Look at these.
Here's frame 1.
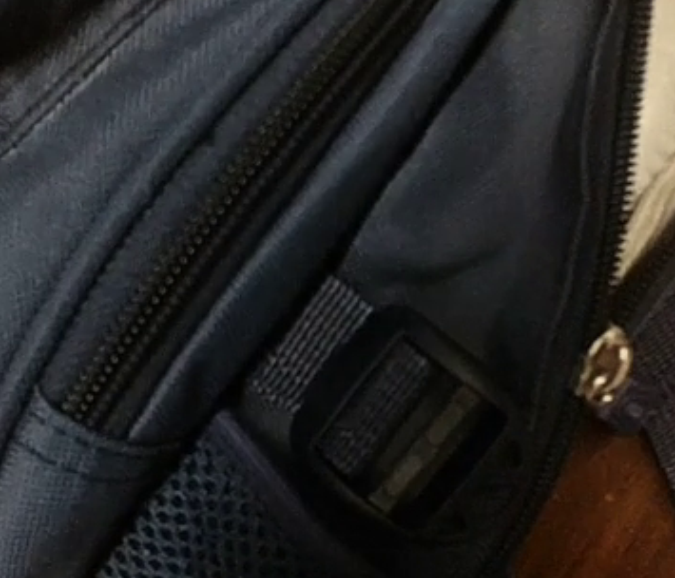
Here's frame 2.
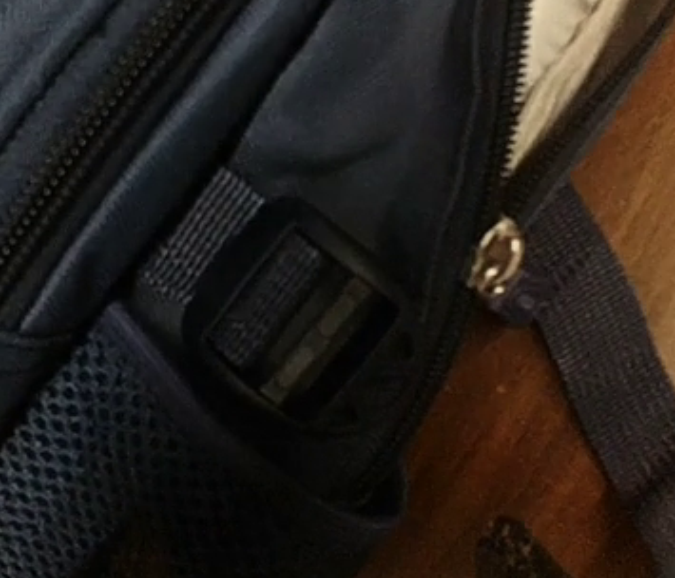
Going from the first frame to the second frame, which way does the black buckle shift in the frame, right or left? left
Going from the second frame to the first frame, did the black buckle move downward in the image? yes
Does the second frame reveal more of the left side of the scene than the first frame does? no
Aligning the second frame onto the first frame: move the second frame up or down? down
